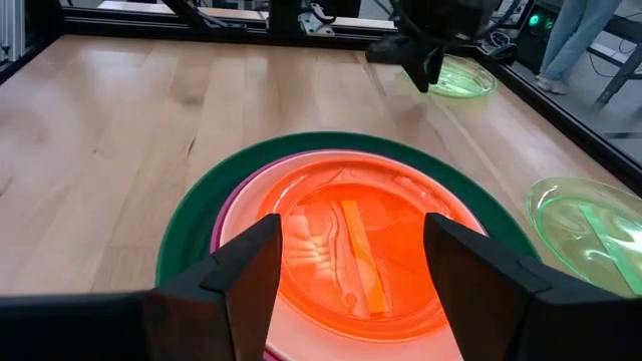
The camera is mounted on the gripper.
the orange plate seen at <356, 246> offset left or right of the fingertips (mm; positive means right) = +14
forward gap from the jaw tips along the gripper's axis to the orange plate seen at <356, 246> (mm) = 111
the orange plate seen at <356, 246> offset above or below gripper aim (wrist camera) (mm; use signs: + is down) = +72
